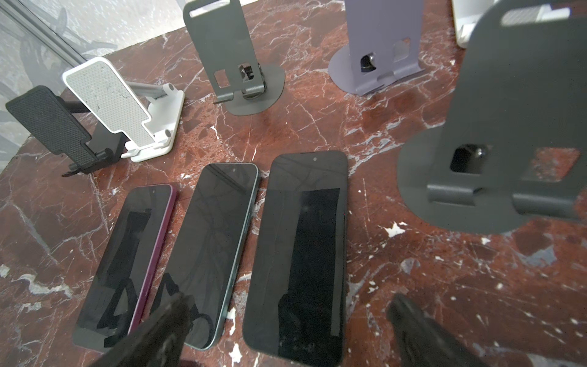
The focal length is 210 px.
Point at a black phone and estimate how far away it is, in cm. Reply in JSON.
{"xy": [294, 311], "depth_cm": 14.3}
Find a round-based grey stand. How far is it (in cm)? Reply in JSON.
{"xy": [241, 106], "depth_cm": 26.5}
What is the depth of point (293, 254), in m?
0.159
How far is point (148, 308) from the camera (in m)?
0.189
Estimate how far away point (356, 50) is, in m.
0.178
